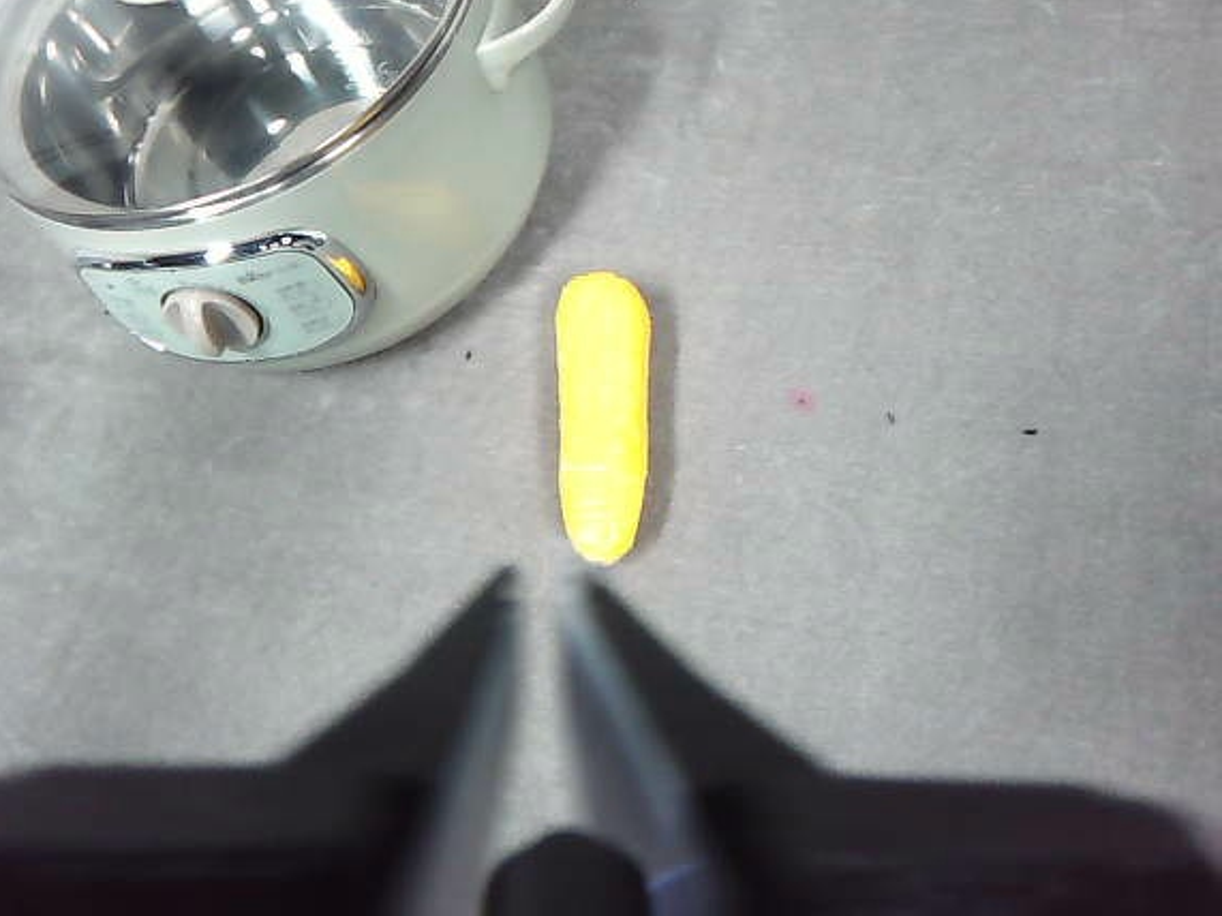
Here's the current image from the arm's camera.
In screen terms, is the lid up or down from the yellow ribbed corn cob? Return JSON.
Answer: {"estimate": "up"}
To bring the yellow ribbed corn cob to the lid, should the robot move it toward the left or the right side of the image? Return JSON.
Answer: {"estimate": "left"}
left or right: which way does the pot at column 264, row 103 go to reach the yellow ribbed corn cob? Return JSON.
Answer: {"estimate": "right"}
